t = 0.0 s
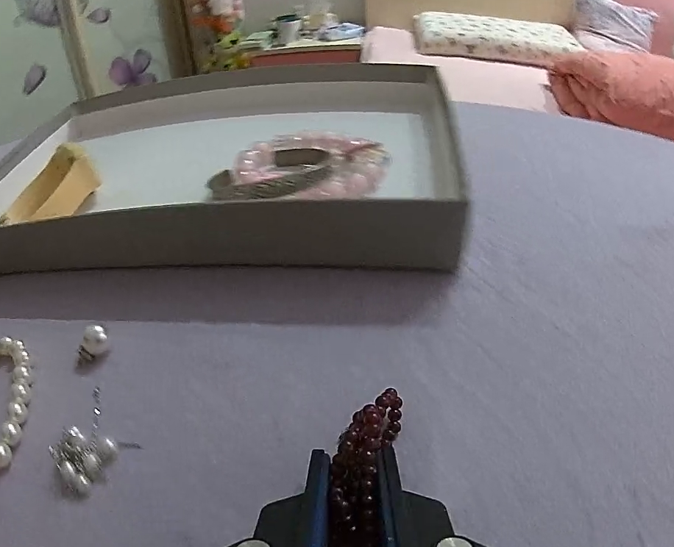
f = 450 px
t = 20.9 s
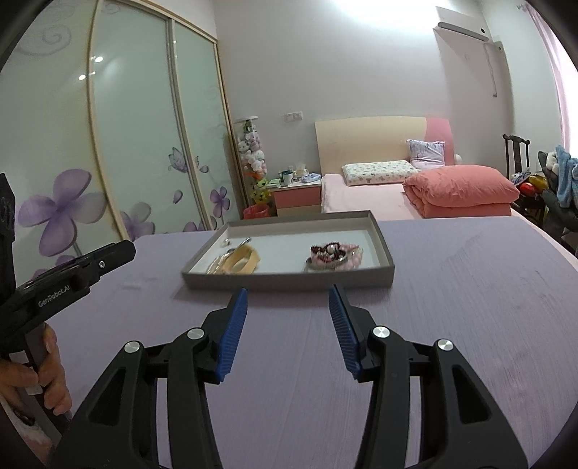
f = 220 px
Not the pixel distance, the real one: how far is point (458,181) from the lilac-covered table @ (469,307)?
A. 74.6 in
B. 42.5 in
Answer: B
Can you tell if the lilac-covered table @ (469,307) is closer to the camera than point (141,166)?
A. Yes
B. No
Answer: A
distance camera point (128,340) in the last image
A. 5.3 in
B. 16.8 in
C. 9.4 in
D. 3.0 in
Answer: C
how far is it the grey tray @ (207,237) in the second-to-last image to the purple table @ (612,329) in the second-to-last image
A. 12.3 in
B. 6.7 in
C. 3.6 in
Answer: B
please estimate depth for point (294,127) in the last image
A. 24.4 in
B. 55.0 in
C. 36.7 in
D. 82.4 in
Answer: D
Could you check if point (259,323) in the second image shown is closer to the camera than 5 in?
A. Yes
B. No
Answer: B
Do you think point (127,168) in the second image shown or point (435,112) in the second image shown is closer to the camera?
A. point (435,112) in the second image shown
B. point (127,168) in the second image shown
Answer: B
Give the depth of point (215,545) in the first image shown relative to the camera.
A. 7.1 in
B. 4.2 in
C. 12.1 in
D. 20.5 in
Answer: B
